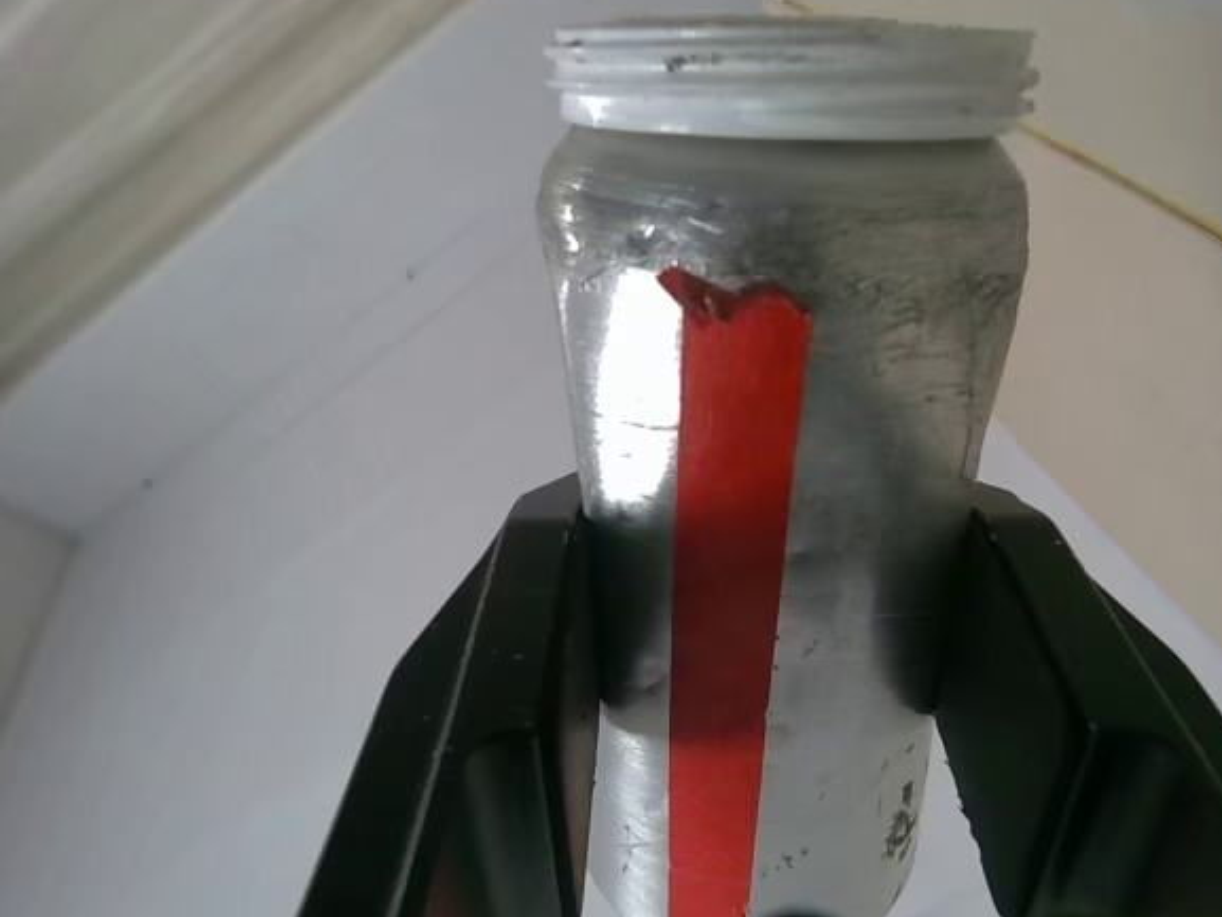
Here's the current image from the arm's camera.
Work out how long the lid at pixel <812, 79> is. (Unit: metres)
Answer:
0.036 meters
Could you estimate how far the jar at pixel <784, 200> is from the camera in metres?
Answer:
0.059 meters
What is the distance between the lid at pixel <812, 79> and the jar at pixel <784, 200>, measured point to point in metres?
Answer:
0.008 meters
